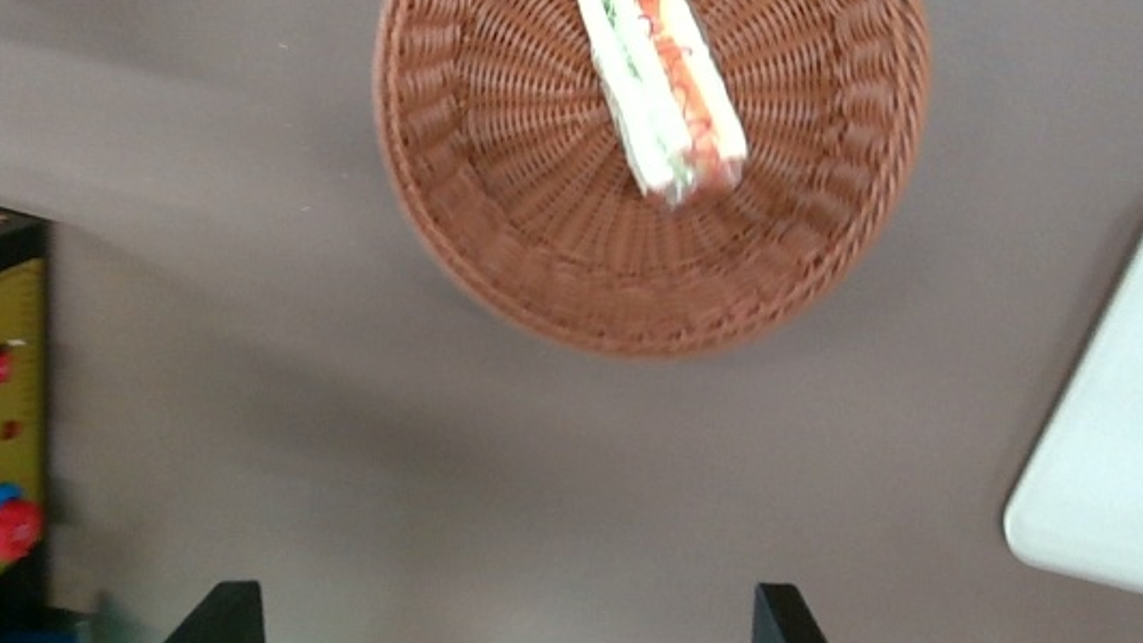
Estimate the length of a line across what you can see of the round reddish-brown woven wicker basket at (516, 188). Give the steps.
Physical size ≈ 29.3 cm
Opposite edges: (377, 78), (927, 78)
Size in pixels = 927 − 377 = 550 px
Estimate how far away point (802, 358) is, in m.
0.544
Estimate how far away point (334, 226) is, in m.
0.538
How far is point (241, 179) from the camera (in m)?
0.532
